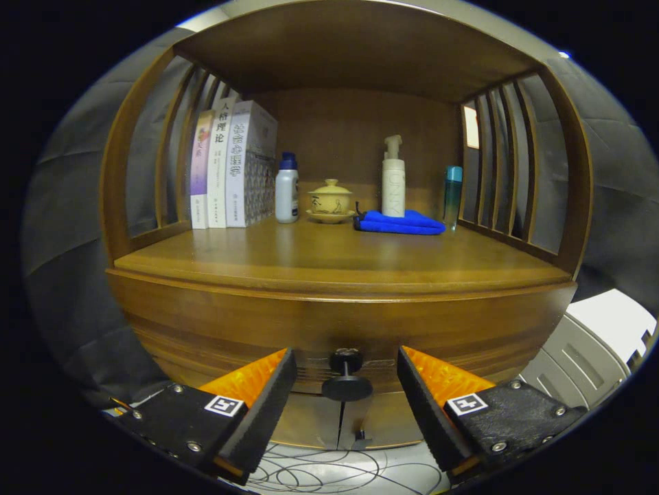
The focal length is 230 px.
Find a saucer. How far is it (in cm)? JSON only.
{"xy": [329, 218], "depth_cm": 36.8}
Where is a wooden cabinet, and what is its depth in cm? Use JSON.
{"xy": [338, 323], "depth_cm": 14.9}
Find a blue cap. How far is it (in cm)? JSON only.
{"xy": [289, 161], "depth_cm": 33.5}
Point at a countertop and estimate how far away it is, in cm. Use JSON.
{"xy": [311, 265], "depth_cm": 18.6}
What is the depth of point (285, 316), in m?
0.15
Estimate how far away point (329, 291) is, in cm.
15.3
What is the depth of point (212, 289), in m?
0.15
